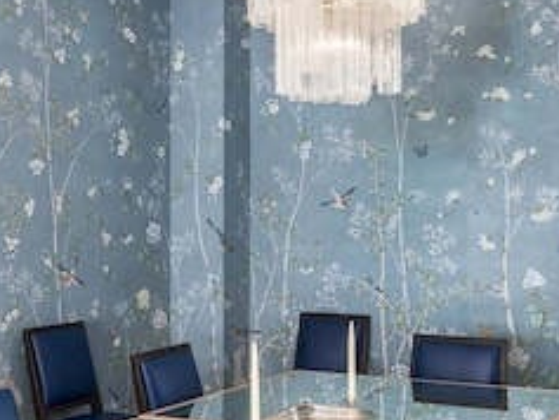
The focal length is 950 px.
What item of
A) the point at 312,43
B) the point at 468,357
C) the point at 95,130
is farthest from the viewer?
the point at 95,130

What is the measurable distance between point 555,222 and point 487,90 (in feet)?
2.56

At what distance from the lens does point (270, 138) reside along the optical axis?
18.4ft

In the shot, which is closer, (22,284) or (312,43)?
(312,43)

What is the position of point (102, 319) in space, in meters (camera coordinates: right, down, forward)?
(-0.93, 0.58, 4.93)

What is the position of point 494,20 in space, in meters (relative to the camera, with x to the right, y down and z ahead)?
(1.12, -0.99, 5.09)

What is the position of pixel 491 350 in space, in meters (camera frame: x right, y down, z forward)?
(0.87, 0.58, 3.92)

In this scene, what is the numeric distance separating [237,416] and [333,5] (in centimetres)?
134

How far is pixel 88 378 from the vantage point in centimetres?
450

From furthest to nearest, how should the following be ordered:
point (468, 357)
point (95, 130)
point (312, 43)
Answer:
point (95, 130) > point (468, 357) > point (312, 43)

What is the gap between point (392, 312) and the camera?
525cm

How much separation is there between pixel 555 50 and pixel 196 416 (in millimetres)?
2949

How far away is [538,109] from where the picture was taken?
4.97m

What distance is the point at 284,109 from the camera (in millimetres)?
5589

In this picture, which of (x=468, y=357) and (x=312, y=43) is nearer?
(x=312, y=43)

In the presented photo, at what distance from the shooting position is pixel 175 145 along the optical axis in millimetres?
5511

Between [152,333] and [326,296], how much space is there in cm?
102

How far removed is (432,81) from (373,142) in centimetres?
46

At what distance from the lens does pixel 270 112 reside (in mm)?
5636

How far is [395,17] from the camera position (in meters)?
3.09

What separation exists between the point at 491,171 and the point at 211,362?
1.88 meters

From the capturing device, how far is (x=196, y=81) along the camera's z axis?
549 centimetres

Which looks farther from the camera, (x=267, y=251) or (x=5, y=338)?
(x=267, y=251)
